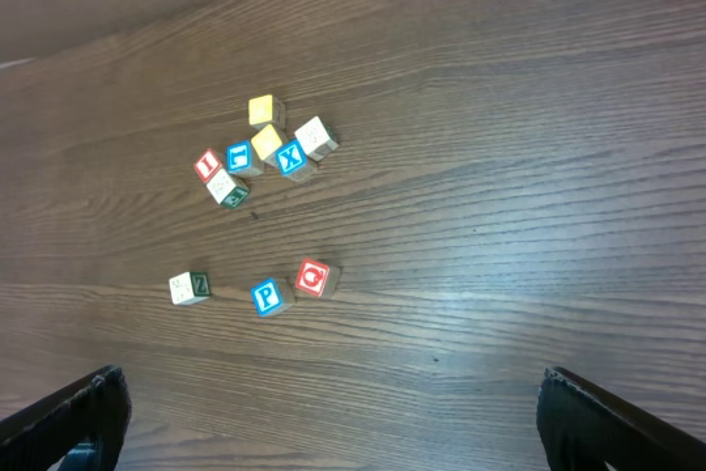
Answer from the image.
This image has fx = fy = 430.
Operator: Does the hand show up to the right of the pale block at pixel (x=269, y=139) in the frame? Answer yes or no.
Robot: Yes
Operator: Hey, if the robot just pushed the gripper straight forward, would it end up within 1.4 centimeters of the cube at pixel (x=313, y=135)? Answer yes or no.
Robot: No
